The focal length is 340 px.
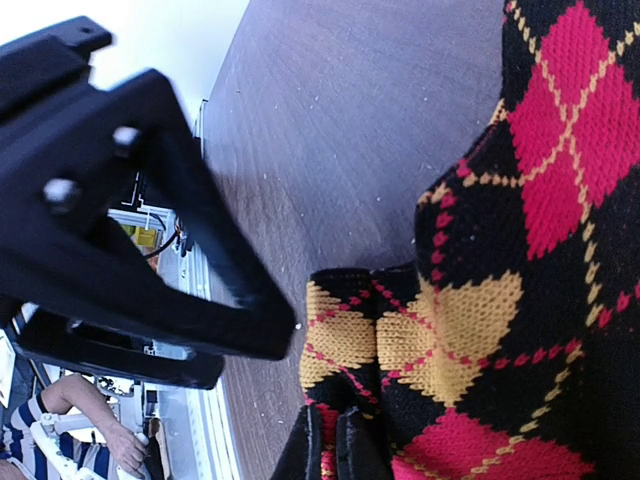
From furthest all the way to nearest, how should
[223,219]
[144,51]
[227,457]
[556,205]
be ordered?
[144,51] → [227,457] → [223,219] → [556,205]

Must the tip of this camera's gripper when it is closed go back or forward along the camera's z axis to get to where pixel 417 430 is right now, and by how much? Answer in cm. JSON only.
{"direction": "back", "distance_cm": 2.4}

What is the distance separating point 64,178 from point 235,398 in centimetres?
19.4

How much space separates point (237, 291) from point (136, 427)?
38.67 inches

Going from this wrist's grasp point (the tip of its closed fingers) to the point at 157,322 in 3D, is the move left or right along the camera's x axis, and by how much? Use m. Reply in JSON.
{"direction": "left", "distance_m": 0.034}

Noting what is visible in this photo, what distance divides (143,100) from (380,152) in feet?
0.254

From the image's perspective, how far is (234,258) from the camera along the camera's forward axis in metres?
0.080

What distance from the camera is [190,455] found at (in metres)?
0.305

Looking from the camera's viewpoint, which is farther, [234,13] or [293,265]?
[234,13]

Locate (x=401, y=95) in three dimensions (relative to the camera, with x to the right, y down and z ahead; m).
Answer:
(0.026, -0.049, 0.108)

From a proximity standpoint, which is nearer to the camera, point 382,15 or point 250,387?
point 382,15

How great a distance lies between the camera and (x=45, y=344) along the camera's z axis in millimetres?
83

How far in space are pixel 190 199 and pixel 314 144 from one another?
0.091 m

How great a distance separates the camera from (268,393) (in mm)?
162

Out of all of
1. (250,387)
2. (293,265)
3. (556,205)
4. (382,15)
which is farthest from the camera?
(250,387)

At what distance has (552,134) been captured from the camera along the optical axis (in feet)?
0.175

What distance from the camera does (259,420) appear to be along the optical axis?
0.169m

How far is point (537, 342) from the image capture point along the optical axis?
49mm

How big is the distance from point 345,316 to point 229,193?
0.216 m

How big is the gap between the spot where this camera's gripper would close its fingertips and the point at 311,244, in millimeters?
75

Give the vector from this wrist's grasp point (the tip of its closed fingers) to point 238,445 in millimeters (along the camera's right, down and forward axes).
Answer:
(-60, 84, 101)

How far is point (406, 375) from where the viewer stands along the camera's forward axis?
75mm

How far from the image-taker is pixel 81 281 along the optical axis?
48 millimetres

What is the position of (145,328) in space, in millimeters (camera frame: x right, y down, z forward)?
(-35, 18, 58)

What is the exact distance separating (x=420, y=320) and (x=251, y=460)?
16.3 cm

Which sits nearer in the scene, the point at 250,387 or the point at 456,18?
the point at 456,18

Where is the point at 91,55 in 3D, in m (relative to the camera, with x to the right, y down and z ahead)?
(-0.060, -0.047, 0.064)
